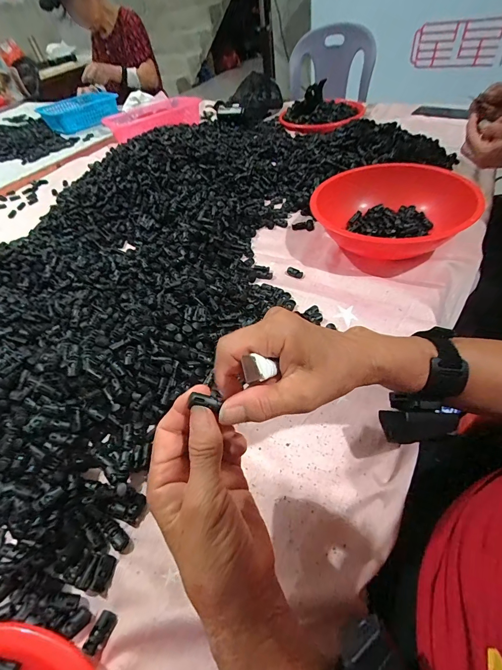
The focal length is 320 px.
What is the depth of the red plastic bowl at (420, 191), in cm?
55.2
